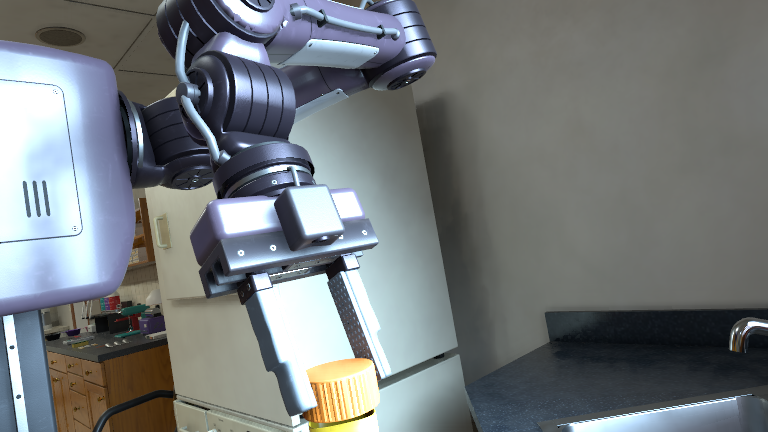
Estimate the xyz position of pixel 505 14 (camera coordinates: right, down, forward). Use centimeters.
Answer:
(36.1, -59.8, 149.7)

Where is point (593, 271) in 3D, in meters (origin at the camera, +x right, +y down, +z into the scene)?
(0.572, 0.151, 1.375)

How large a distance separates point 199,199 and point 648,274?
1.17m

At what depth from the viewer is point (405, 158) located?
4.927 ft

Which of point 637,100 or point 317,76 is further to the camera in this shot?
point 637,100

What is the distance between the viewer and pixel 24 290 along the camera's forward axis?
47.4cm

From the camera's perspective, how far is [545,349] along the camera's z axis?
1.39 metres

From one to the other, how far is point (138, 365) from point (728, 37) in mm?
3260

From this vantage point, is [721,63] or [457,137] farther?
[457,137]

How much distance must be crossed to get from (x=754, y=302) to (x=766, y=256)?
107 millimetres

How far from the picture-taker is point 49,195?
1.638 ft

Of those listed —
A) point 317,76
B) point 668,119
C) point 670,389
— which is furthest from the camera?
point 668,119

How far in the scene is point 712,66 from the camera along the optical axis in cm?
113.3

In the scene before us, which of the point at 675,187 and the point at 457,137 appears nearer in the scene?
the point at 675,187

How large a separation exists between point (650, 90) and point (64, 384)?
169.39 inches

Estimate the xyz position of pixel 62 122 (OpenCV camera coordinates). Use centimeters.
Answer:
(-33.1, -9.6, 51.9)

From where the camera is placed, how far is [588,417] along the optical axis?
0.89m

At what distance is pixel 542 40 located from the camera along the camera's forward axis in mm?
1420

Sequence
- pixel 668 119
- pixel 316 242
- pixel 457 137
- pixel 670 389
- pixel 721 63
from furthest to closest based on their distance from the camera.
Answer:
1. pixel 457 137
2. pixel 668 119
3. pixel 721 63
4. pixel 670 389
5. pixel 316 242

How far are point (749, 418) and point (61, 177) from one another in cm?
108.7

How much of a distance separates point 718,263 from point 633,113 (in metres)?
0.41

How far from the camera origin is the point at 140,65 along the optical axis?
2520 millimetres

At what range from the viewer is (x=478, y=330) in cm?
167.6
